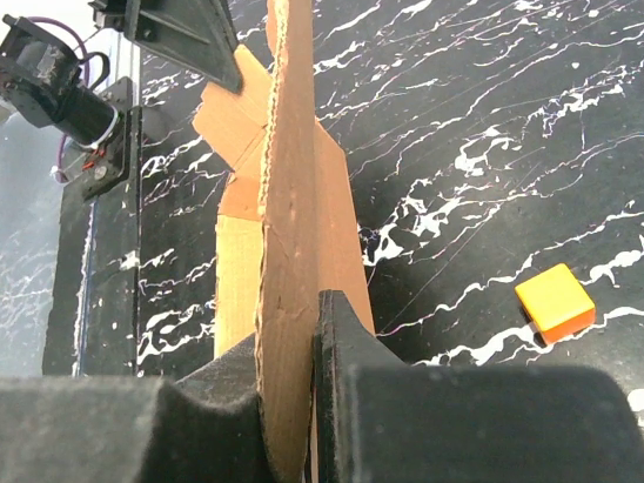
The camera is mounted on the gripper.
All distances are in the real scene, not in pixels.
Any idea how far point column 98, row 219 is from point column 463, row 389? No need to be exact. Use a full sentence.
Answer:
In the real scene, point column 98, row 219 and point column 463, row 389 are separated by 569mm, point to point.
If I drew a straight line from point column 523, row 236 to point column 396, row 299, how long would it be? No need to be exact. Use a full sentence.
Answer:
Between point column 523, row 236 and point column 396, row 299, the distance is 90mm.
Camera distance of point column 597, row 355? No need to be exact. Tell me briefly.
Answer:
Point column 597, row 355 lies at roughly 236mm from the camera.
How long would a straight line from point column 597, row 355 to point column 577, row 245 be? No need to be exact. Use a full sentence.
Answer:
From point column 597, row 355 to point column 577, row 245 it is 65mm.
